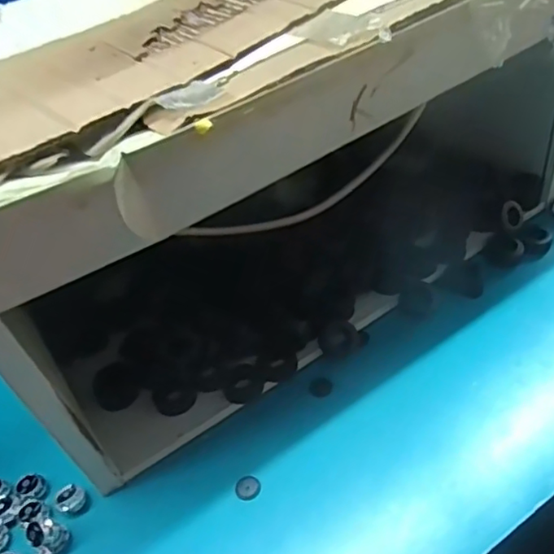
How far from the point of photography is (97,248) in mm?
382

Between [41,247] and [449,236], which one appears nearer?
[41,247]

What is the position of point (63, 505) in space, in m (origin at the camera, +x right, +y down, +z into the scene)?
(-0.180, 0.196, 0.497)

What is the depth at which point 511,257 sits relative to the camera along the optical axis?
2.101 ft

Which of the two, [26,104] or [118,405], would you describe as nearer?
[26,104]

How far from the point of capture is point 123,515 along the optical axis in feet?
1.63

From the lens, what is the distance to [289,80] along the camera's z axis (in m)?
0.41

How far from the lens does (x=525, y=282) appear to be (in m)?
0.62

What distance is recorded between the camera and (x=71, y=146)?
0.39 metres

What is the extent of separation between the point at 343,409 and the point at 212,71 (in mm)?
308

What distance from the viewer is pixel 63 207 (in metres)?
0.36

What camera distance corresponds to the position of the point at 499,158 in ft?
2.27

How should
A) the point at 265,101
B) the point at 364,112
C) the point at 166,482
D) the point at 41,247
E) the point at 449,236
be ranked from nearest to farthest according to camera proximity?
1. the point at 41,247
2. the point at 265,101
3. the point at 364,112
4. the point at 166,482
5. the point at 449,236

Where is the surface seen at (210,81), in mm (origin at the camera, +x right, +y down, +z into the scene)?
(-43, -131, 422)

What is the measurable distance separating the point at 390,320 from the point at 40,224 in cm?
35.7

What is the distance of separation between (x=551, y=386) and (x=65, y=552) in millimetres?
470

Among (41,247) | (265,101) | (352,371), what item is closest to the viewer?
(41,247)

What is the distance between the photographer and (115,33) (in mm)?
498

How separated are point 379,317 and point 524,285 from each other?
0.542 ft

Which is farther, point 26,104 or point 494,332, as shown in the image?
point 494,332

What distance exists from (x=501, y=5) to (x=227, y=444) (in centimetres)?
43.8

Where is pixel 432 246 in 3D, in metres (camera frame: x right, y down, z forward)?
(0.179, -0.034, 0.662)

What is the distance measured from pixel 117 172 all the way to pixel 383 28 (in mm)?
216
